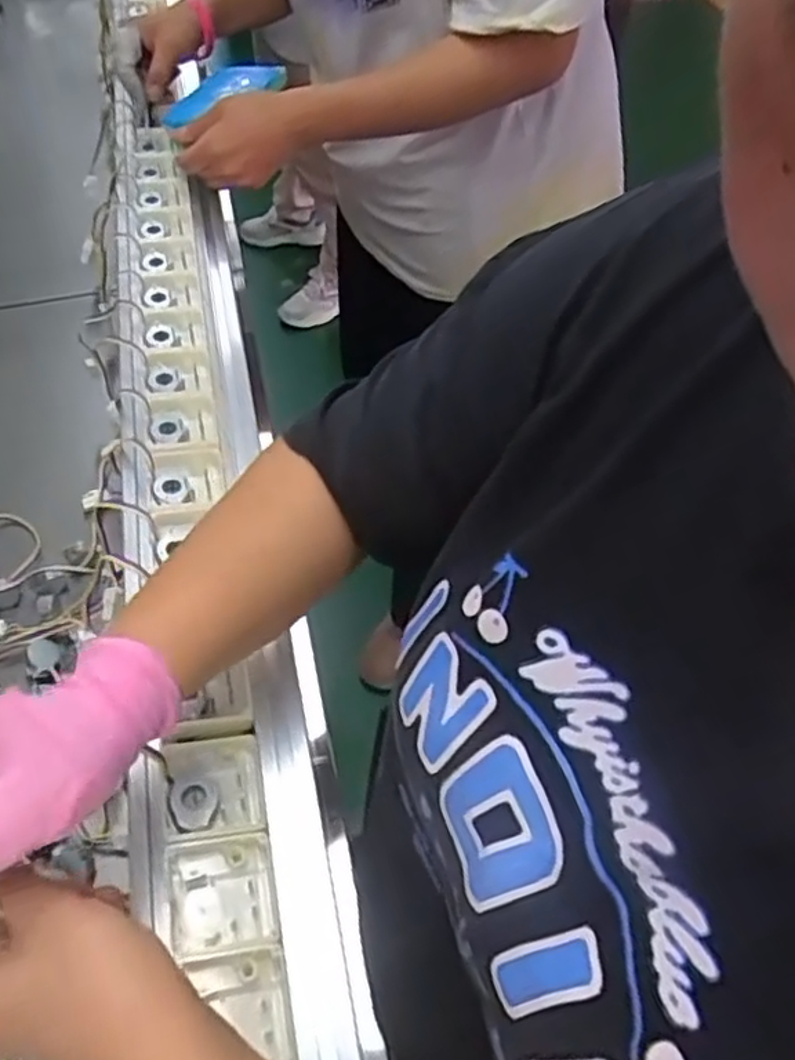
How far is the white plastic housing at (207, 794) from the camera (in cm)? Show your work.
Edges: (213, 739), (213, 838)
Real size ≈ 5.3 cm
Size in pixels = 838 - 739 = 99 px
Focal length ≈ 820 px
Depth = focal length * real size / size in pixels = 820 * 5.3 / 99 = 43.9 cm
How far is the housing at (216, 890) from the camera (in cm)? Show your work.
Edges: (215, 839), (229, 954)
Real size ≈ 5.7 cm
Size in pixels = sqrt((229 - 215)^2 + (954 - 839)^2) = 116 px
Depth = focal length * real size / size in pixels = 820 * 5.7 / 116 = 40.3 cm
